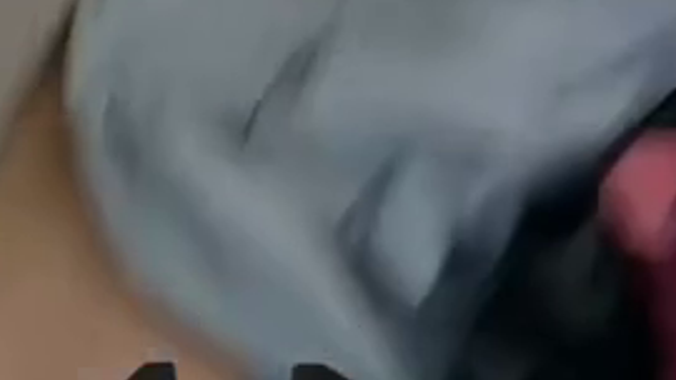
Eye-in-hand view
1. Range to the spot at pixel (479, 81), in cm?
The depth is 31.2 cm.
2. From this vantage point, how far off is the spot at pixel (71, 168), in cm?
It's roughly 33.8 cm from the lens.
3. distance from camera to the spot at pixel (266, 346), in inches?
12.2 in, roughly.
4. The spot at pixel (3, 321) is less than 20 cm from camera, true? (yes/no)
no
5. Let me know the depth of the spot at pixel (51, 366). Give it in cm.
30.1 cm.
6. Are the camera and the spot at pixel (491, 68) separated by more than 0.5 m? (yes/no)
no
